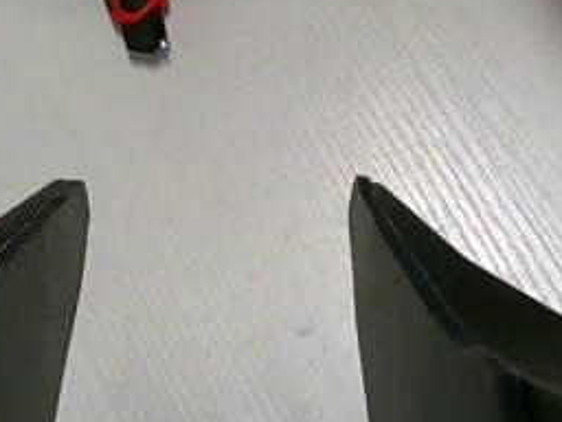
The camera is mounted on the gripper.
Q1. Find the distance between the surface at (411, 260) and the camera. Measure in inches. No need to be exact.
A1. 4 in or so.

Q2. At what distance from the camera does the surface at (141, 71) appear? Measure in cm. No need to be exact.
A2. I'd estimate 40 cm.

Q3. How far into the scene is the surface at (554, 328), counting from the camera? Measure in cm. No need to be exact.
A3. Maybe 9 cm.

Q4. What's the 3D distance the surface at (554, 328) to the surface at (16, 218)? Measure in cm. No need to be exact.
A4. 8 cm or so.

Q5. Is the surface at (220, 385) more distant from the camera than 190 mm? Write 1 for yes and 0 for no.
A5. 1

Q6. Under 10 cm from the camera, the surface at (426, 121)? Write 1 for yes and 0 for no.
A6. 0

